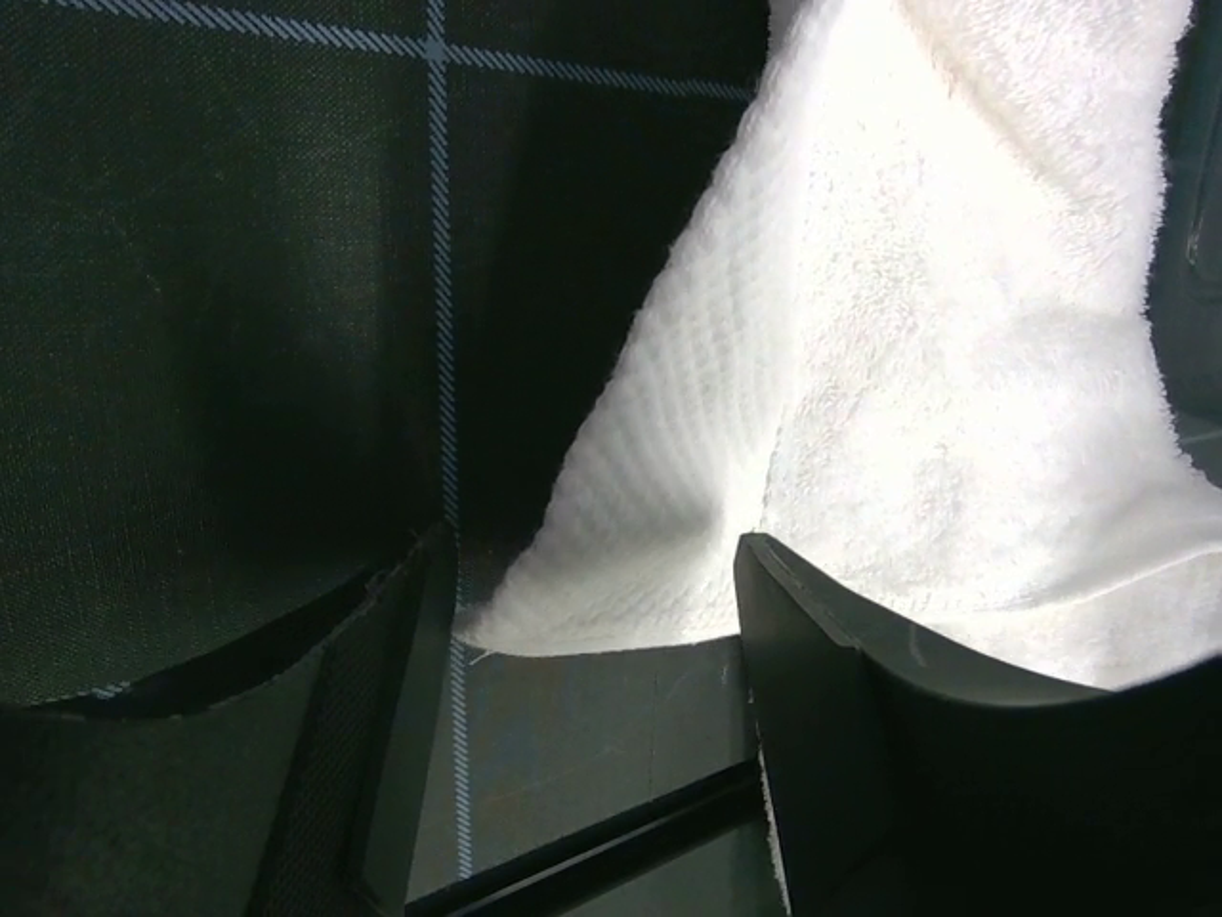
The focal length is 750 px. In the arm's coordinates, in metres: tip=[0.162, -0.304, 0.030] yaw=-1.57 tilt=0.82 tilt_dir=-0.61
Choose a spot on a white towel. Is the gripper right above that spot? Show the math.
White towel: pixel (888, 371)
Spot straight below the gripper: (595, 554)
Error right in the image ≈ 0.081 m
Error up in the image ≈ 0.032 m
Image right, in the arm's axes = (cos(yaw), sin(yaw)) = (cos(-1.57), sin(-1.57)) = (0.001, -1.000)
Image up, in the arm's axes = (-sin(yaw), cos(yaw)) = (1.000, 0.001)
Move = error right * image right + error up * image up = 0.081 * (0.001, -1.000) + 0.032 * (1.000, 0.001) = (0.032, -0.081) m
New position = tip + move = (0.162, -0.304) + (0.032, -0.081) = (0.194, -0.385) m
Distance to move = sqrt(0.032^2 + (-0.081)^2) = 0.087 m
Lined up (within 0.02 m)? 0.087 >= 0.02, so no
